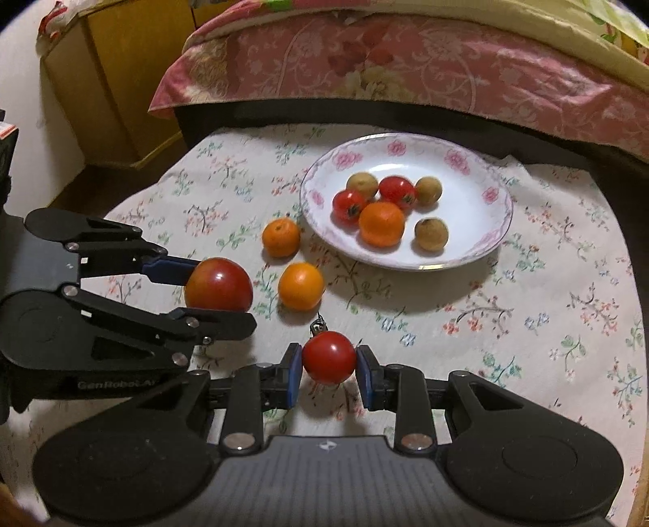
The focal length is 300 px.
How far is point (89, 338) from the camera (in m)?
0.086
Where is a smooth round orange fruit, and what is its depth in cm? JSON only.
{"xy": [381, 222], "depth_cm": 22.1}
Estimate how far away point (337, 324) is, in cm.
21.2
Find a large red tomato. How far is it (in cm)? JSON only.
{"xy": [219, 284], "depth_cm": 16.4}
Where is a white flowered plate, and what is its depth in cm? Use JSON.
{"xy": [474, 205], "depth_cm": 24.7}
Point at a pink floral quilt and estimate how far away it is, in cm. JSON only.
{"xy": [456, 65], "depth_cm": 24.7}
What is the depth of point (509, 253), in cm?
22.3
